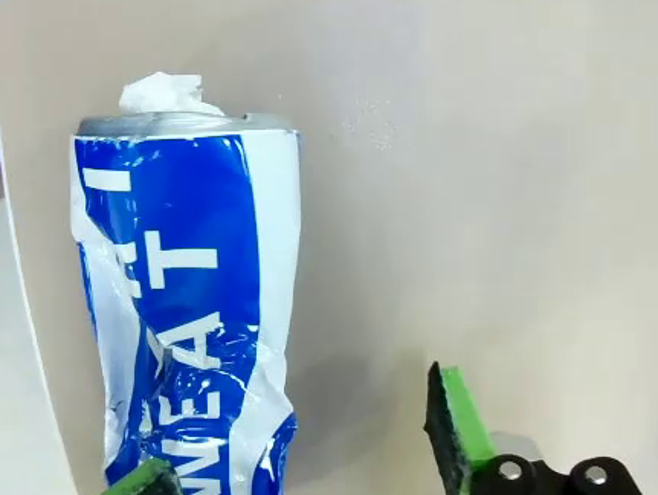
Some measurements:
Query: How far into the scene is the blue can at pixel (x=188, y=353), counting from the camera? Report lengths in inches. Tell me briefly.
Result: About 4.2 inches.
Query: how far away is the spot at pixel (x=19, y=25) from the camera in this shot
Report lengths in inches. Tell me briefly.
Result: About 5.1 inches from the camera.
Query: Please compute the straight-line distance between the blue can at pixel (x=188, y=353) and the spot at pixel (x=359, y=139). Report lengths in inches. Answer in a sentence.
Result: I get 2.9 inches.
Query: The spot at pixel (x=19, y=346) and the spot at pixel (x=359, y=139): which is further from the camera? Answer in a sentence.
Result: The spot at pixel (x=19, y=346) is deeper.
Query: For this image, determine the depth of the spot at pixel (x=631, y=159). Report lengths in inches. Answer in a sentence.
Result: That's 6.2 inches.
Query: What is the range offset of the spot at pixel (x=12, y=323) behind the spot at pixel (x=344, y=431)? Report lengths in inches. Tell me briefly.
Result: 33.0 inches.
